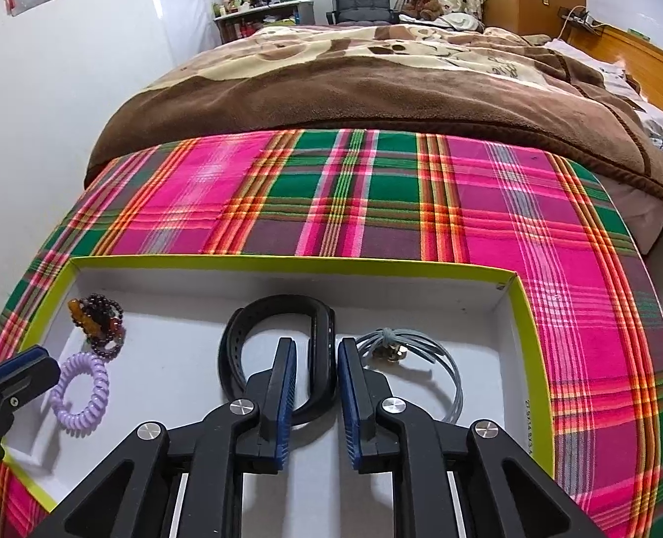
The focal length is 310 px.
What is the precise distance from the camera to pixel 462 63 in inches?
26.57

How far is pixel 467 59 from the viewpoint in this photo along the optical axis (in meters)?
0.709

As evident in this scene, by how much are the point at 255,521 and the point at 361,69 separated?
0.780m

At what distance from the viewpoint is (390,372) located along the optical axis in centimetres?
13.1

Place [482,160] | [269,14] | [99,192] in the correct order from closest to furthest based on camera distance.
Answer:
[482,160] → [99,192] → [269,14]

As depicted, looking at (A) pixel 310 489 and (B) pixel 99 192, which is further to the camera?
(B) pixel 99 192

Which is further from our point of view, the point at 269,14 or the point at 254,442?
the point at 269,14

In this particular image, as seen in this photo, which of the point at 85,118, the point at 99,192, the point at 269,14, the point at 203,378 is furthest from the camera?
the point at 269,14

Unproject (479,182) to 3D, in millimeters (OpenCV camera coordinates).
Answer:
(120, -70, 219)

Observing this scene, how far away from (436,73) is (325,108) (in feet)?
1.050

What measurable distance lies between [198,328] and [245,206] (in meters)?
0.106

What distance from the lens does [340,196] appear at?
0.714ft

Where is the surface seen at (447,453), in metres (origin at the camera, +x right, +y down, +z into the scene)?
(0.030, 0.047, 0.063)

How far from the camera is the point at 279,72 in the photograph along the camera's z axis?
23.51 inches

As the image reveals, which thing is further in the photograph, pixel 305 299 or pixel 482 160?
pixel 482 160

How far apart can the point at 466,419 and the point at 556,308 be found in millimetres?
91

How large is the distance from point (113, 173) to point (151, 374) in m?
0.299

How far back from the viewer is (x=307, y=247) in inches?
7.47

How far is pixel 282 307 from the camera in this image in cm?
15.0

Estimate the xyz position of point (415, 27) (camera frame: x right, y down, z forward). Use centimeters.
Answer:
(38.0, -103.9, 96.8)

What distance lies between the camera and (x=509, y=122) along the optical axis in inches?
18.08

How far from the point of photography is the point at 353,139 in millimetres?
272

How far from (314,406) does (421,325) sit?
0.065 metres
